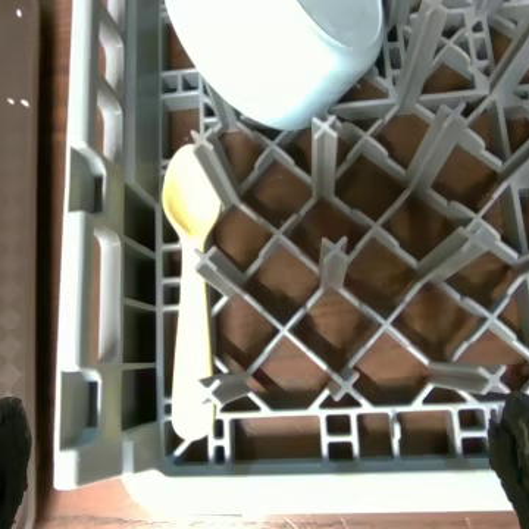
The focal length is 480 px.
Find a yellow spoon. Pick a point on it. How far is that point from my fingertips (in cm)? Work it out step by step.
Where the fingertips would meet: at (253, 437), depth ≈ 9.5 cm
Yellow spoon: at (191, 199), depth ≈ 27.0 cm
Forward = object depth − fingertip depth = 27.0 − 9.5 = 17.5 cm
Right of the fingertips ≈ -3.5 cm
Down from the fingertips ≈ -7.0 cm
Straight-line distance = √(forward² + right² + down²) = √(17.5² + (-3.5)² + (-7.0)²) = 19.2 cm
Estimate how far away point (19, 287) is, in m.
0.302
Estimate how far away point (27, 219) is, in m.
0.311
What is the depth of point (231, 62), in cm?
20.7
